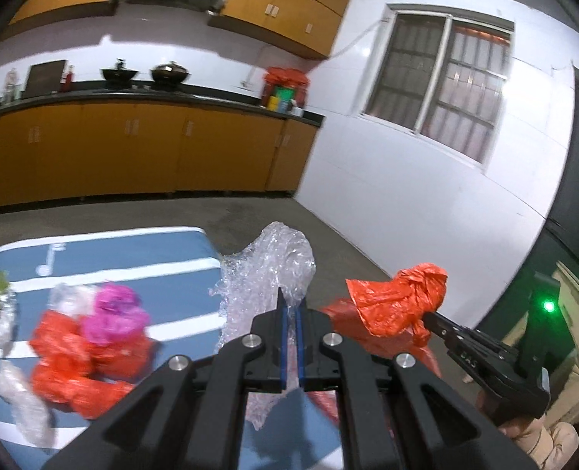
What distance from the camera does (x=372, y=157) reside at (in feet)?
5.312

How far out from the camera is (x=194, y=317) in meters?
0.320

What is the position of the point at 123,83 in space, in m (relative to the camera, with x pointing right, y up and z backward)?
(-1.182, 1.082, -1.094)

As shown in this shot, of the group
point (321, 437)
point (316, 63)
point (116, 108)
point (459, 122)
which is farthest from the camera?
point (316, 63)

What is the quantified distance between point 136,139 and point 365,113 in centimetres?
176.1

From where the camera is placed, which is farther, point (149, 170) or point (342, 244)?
point (342, 244)

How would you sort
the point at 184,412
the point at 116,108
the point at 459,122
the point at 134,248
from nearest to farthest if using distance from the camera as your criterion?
the point at 184,412, the point at 134,248, the point at 116,108, the point at 459,122

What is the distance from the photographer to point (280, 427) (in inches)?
8.30

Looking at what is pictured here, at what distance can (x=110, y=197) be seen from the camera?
53.17 inches

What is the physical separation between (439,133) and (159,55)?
2291mm

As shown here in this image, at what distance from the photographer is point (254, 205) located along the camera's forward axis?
1.926 meters

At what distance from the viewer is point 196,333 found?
11.70 inches

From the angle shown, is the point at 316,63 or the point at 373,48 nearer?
the point at 373,48

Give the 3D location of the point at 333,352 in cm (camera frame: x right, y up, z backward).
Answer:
(1.5, -4.0, -7.2)

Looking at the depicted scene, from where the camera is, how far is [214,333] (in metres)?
0.309

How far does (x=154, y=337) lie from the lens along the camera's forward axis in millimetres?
264

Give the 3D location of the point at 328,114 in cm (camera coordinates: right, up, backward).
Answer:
(34.5, 108.6, -190.1)

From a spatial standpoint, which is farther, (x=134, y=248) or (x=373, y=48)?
(x=373, y=48)

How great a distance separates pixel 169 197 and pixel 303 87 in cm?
162.0

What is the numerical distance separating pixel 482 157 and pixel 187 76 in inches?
85.04

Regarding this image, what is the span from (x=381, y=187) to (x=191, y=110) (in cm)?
143.2

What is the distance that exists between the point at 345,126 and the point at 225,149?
994mm

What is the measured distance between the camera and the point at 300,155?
6.759 feet
